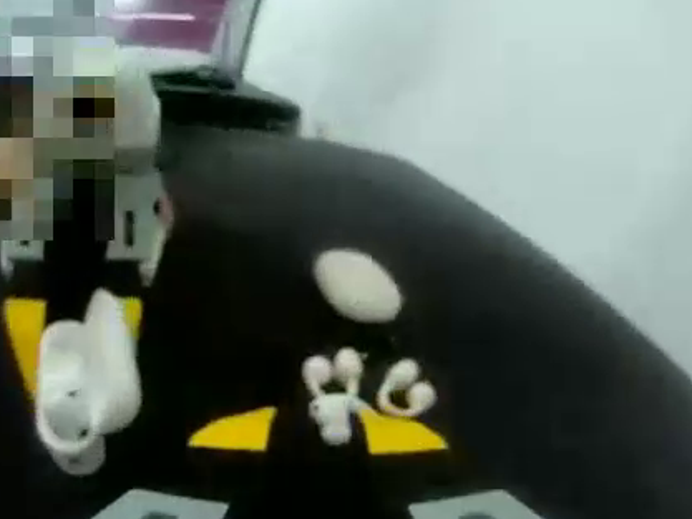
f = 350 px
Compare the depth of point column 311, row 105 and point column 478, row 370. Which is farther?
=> point column 311, row 105
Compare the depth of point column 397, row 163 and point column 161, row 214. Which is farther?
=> point column 397, row 163
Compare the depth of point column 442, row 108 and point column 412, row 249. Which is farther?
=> point column 442, row 108
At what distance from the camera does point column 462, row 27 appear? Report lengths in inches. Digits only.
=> 23.3
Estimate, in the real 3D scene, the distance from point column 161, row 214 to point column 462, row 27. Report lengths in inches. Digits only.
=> 28.1
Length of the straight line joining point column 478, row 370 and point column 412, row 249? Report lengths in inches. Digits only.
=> 6.3
